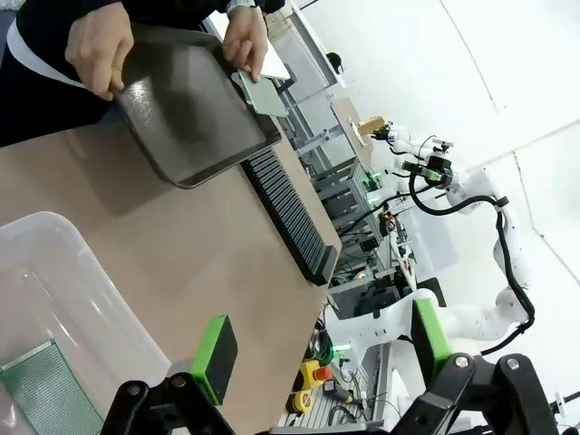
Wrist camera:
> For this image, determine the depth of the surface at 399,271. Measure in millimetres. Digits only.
2781
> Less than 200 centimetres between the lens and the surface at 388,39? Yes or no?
no
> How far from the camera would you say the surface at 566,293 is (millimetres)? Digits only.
2676
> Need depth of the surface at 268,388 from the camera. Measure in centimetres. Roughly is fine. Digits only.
55
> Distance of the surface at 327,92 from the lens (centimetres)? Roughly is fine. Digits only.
379
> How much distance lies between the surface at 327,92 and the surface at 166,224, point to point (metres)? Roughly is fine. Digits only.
3.71
